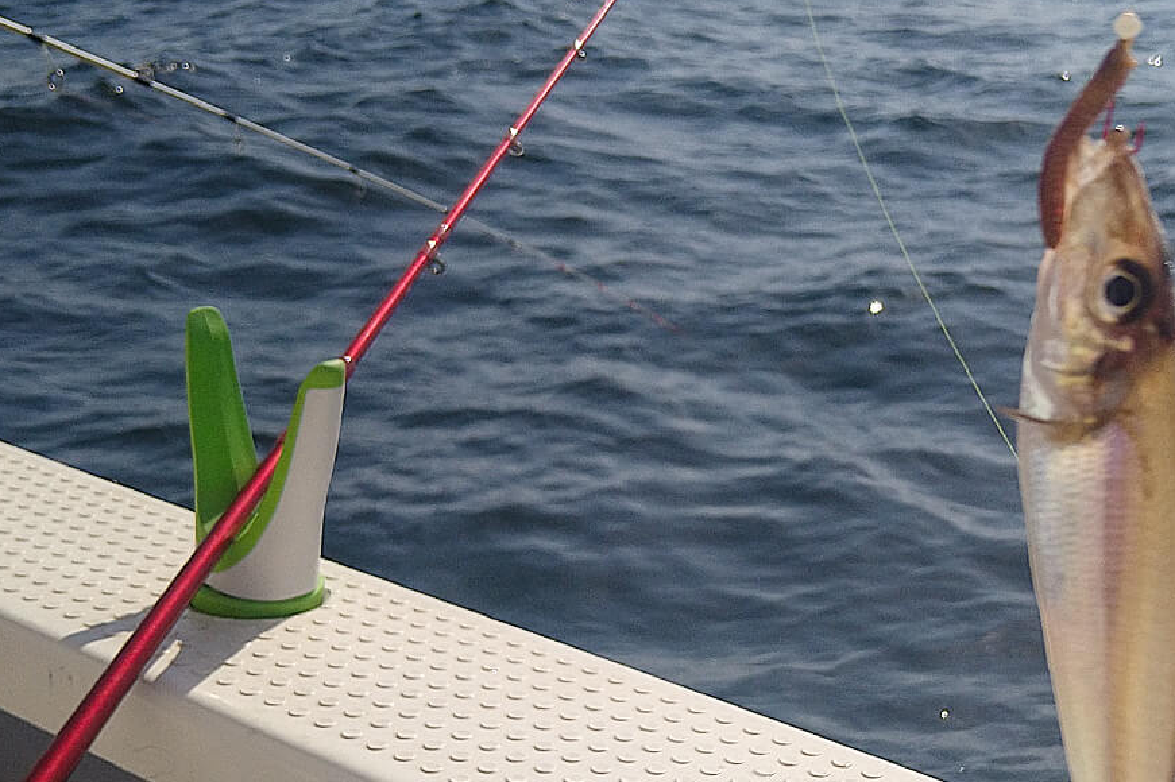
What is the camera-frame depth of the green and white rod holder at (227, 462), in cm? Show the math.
Edge pixels: (213, 308), (213, 614)
True size across the line of sight ≈ 12.8 cm
Size in pixels = 614 - 308 = 306 px
Focal length ≈ 1720 px
Depth = focal length * true size / size in pixels = 1720 * 12.8 / 306 = 71.9 cm
